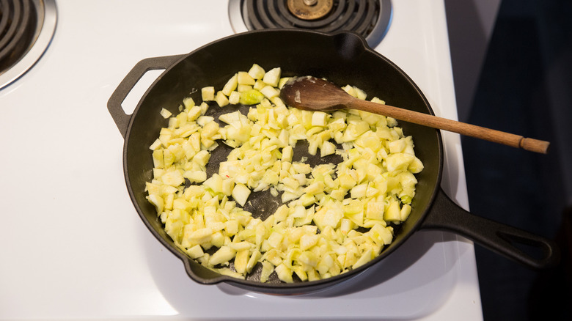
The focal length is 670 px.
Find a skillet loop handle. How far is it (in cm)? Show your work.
Location: (490, 233)
Endpoints: (430, 209), (558, 261)
Span in the image = √((558 − 430)² + (261 − 209)²) = 138 px
Physical span ≈ 12.4 cm
Depth = focal length × physical span ÷ span in the image = 670 × 12.4 ÷ 138 = 60.2 cm
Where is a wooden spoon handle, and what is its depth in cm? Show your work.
Location: (452, 125)
Endpoints: (350, 102), (548, 147)
Span in the image = √((548 − 350)² + (147 − 102)²) = 203 px
Physical span ≈ 19.7 cm
Depth = focal length × physical span ÷ span in the image = 670 × 19.7 ÷ 203 = 65.0 cm
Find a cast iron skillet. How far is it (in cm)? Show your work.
Location: (302, 62)
Endpoints: (122, 80), (555, 245)
Span in the image = √((555 − 122)² + (245 − 80)²) = 463 px
Physical span ≈ 49.8 cm
Depth = focal length × physical span ÷ span in the image = 670 × 49.8 ÷ 463 = 72.1 cm
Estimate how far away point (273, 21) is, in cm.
77.8
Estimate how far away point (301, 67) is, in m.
0.77
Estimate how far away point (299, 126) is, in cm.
75.0
